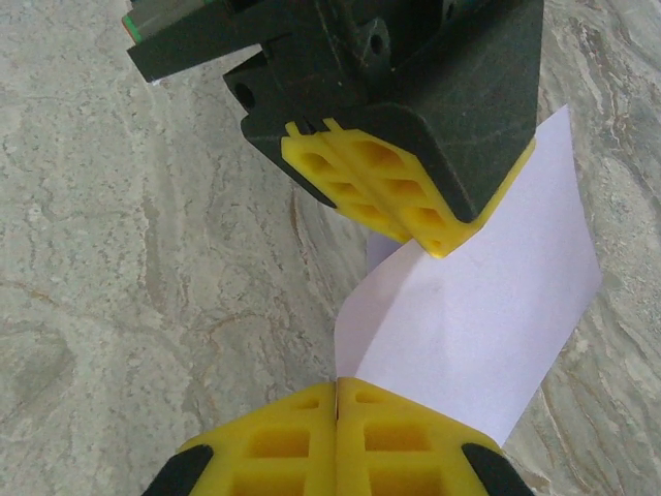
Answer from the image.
- pixel (312, 172) observed depth: 101 millimeters
- pixel (237, 408) observed depth: 134 millimeters
- pixel (468, 351) observed depth: 140 millimeters
- pixel (507, 431) observed depth: 160 millimeters
- pixel (34, 471) observed depth: 111 millimeters
